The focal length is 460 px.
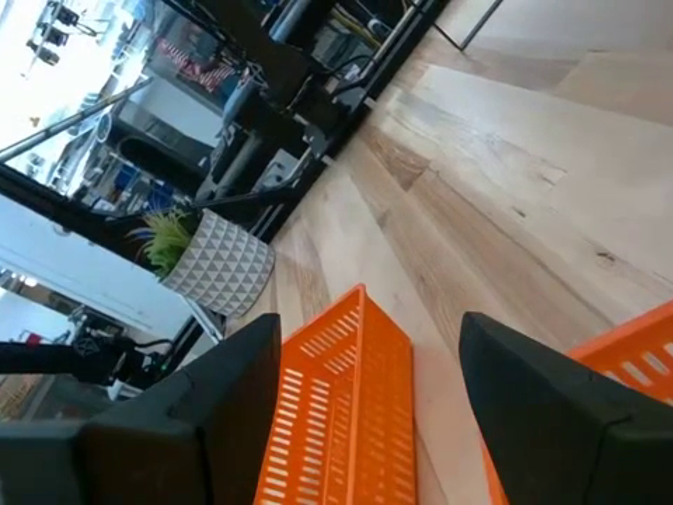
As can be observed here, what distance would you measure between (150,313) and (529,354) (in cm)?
398.6

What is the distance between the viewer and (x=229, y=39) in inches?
22.94

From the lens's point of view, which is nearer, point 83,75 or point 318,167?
point 318,167

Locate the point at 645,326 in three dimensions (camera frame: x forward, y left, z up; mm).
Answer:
(174, -118, -28)

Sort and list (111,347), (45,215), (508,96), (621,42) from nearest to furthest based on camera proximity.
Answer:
(621,42) < (508,96) < (45,215) < (111,347)

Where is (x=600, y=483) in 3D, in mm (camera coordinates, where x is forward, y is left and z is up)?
(61, -35, -31)

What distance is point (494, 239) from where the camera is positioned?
328mm

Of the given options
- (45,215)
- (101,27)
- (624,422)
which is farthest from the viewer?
(101,27)

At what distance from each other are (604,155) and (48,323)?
4.109 metres

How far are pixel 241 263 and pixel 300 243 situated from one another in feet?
0.317

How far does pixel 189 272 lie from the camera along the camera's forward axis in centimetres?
67.3

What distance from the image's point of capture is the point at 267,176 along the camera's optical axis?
123.7cm

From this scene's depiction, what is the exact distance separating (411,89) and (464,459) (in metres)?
0.522

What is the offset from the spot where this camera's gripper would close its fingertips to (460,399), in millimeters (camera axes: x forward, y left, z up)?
(169, -66, -70)

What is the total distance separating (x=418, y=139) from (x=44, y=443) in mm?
533

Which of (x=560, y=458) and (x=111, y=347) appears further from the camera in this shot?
(x=111, y=347)

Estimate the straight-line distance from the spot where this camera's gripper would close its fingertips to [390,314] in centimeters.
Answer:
28.0

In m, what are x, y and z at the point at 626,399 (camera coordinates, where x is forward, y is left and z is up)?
(0.066, -0.042, -0.021)

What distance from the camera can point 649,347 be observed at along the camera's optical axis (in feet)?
0.584

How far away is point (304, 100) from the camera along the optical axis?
2.309 feet

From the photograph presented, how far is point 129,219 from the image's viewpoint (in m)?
0.733

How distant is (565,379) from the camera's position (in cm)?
7.3

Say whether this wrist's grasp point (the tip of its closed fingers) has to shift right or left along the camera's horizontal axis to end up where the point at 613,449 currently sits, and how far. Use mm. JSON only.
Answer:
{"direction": "right", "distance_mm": 26}

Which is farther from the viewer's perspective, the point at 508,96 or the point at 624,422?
the point at 508,96

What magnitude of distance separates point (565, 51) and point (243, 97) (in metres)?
0.891

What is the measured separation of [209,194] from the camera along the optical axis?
1.306m

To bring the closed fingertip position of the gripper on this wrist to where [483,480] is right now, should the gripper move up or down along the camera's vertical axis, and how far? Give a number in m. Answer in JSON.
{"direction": "down", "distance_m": 0.101}
